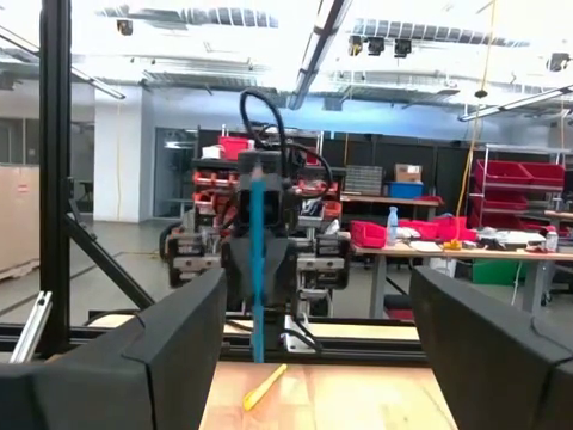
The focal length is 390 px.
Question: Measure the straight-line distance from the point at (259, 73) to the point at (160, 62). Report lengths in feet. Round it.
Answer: 4 feet

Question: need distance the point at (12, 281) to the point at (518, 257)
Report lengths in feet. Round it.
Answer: 14 feet

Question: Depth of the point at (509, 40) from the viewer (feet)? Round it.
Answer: 14 feet

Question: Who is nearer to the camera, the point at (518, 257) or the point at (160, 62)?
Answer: the point at (518, 257)

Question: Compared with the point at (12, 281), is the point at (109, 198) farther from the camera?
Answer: yep

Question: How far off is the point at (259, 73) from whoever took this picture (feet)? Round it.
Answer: 16 feet

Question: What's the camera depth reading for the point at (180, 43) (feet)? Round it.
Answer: 15 feet

